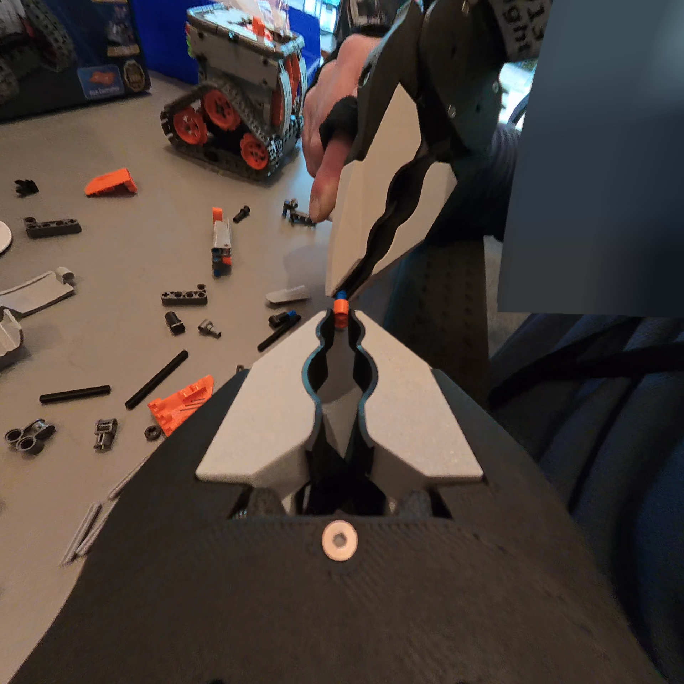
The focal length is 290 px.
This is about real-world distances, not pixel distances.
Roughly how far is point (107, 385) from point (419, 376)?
0.604 ft

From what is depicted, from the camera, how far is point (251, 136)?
12.80 inches

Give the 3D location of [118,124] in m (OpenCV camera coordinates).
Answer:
(-0.262, -0.255, 0.337)

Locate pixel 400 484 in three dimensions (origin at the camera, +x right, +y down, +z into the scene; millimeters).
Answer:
(14, 33, 66)

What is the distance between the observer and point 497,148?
0.945 feet

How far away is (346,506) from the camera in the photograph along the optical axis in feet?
0.515

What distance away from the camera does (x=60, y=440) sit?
0.154m

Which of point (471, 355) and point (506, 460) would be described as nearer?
point (506, 460)

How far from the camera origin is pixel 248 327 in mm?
227

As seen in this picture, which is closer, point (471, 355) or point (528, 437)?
point (528, 437)

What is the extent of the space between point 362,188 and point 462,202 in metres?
0.235

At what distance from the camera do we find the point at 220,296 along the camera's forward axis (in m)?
0.237

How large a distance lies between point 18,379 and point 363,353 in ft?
0.671

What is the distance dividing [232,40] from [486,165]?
27.5cm

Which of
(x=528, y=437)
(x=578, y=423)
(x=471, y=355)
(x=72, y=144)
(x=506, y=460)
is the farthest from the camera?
(x=72, y=144)

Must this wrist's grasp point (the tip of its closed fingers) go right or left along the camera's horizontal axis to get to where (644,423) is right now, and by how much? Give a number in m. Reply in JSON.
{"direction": "right", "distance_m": 0.162}

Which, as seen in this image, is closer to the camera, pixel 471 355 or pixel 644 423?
pixel 644 423

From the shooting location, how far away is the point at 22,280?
0.199 metres

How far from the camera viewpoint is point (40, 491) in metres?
0.141

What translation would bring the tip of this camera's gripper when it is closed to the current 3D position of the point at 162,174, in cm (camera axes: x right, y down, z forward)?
(-19.3, -16.4, 15.6)

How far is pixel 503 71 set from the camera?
2270 mm

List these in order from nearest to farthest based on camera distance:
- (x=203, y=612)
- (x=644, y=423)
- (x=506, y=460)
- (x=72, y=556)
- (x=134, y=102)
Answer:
(x=203, y=612) → (x=506, y=460) → (x=72, y=556) → (x=644, y=423) → (x=134, y=102)

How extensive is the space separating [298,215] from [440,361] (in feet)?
0.711

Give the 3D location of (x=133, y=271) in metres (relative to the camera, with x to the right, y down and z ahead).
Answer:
(-0.166, -0.056, 0.227)

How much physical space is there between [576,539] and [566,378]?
0.189m

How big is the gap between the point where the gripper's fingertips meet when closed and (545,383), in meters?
0.169

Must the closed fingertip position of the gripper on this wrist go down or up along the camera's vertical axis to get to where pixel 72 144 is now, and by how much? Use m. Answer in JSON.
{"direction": "up", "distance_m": 0.187}
